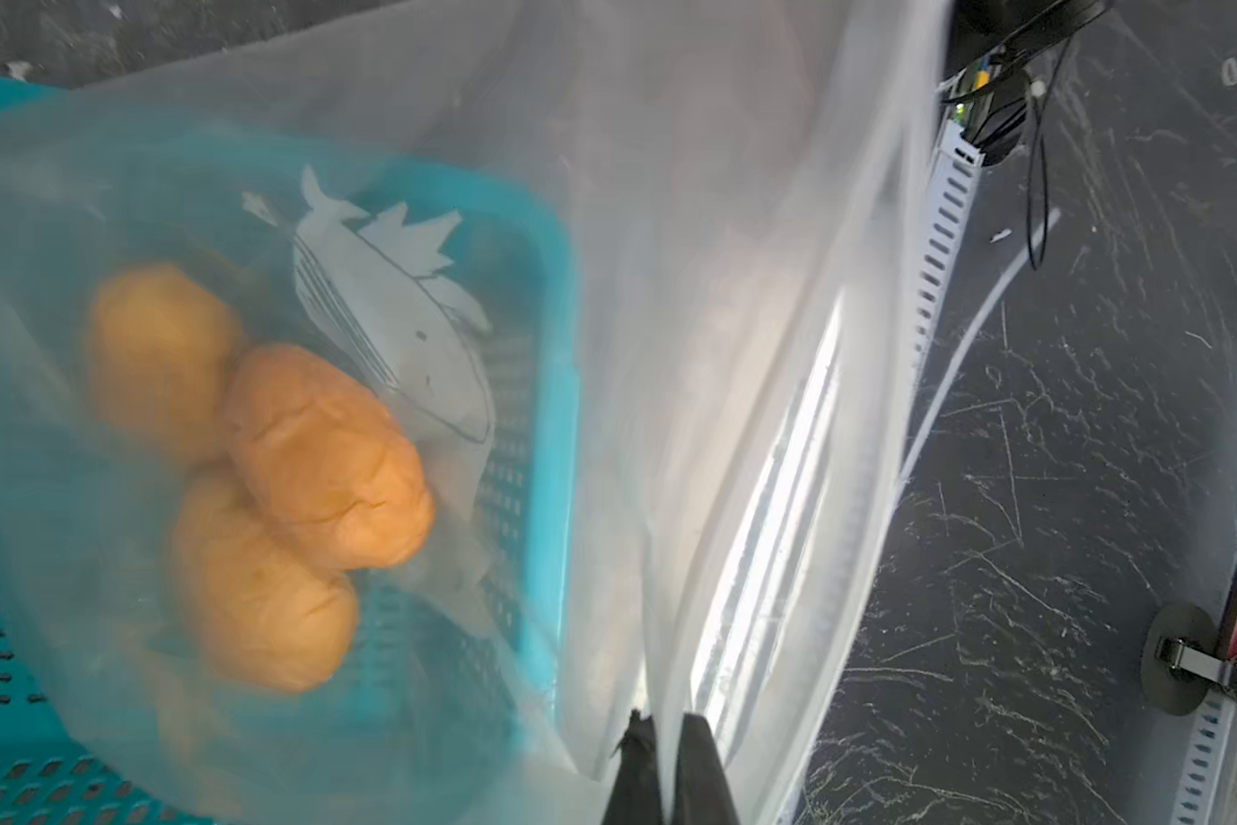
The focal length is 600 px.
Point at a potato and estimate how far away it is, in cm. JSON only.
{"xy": [328, 462], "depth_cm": 21.4}
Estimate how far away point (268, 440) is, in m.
0.216
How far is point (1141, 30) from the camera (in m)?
0.458
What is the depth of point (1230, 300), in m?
0.495
